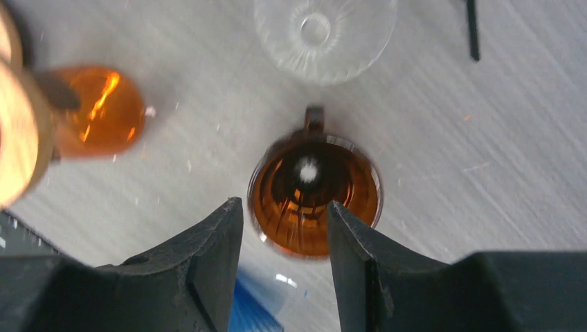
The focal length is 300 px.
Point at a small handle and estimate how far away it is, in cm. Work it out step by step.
Pixel: (314, 111)
Opposite edges: (314, 105), (314, 133)
Size in pixels = 133 - 105 = 28 px
Real size ≈ 2.2 cm
Distance = focal length * real size / size in pixels = 300 * 2.2 / 28 = 23.6 cm
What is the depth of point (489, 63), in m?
0.28
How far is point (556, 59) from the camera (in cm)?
28.5
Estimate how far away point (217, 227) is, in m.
0.10
